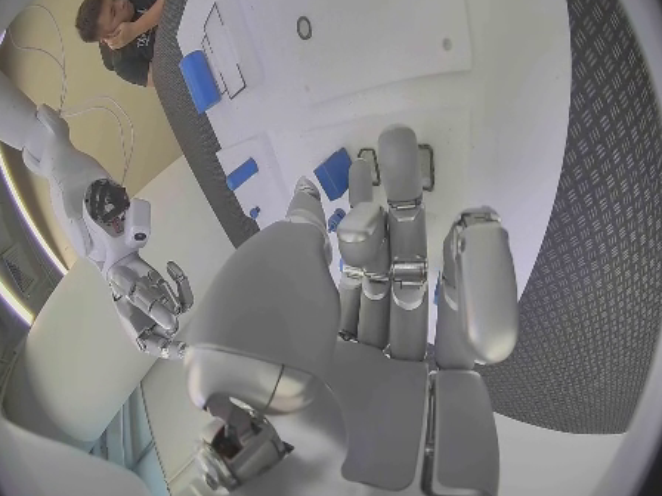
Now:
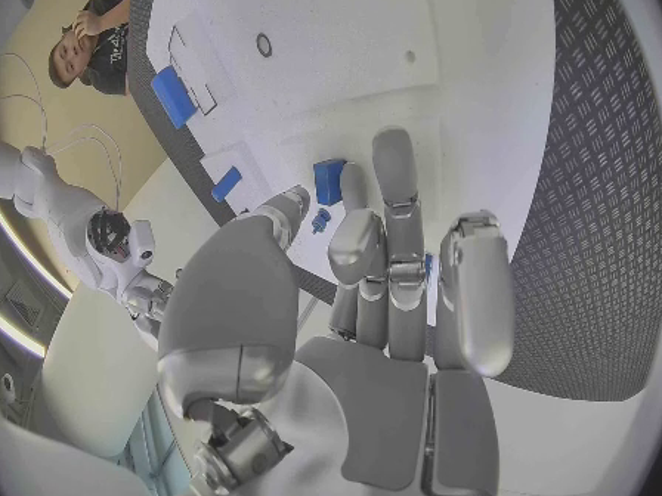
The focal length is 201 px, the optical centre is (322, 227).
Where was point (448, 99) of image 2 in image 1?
[479, 89]
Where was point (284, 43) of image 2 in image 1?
[325, 27]
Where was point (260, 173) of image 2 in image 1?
[277, 165]
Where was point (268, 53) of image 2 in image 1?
[307, 36]
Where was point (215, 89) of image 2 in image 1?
[246, 71]
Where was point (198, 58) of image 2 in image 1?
[234, 38]
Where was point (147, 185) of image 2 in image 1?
[156, 179]
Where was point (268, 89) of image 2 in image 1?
[301, 74]
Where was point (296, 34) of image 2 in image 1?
[338, 19]
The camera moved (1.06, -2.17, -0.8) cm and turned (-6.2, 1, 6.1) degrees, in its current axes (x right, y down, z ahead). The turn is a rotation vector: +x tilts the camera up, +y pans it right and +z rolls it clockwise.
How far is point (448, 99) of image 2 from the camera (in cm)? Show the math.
In image 1: (479, 89)
Lens distortion: too large to triangulate
Depth by eye ≈ 7.2 cm
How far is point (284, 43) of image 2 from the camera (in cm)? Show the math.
In image 1: (325, 27)
Lens distortion: too large to triangulate
Depth by eye ≈ 9.4 cm
